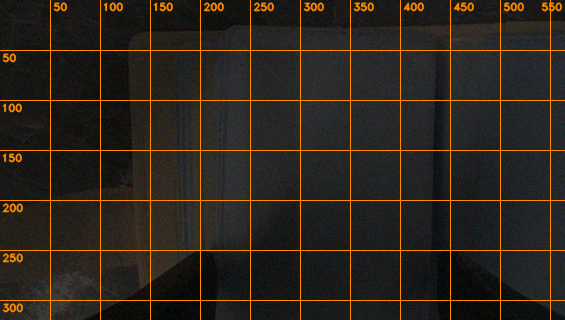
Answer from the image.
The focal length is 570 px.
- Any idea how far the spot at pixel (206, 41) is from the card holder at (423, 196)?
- 2.8 in
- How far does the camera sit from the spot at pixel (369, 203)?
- 5.7 in
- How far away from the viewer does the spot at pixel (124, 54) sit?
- 6.5 in
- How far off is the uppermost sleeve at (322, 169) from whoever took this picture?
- 5.8 in
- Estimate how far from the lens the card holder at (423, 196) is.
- 5.7 in
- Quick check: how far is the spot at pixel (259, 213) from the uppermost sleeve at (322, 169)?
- 0.8 in
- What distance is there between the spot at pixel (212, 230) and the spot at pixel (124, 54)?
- 2.2 in
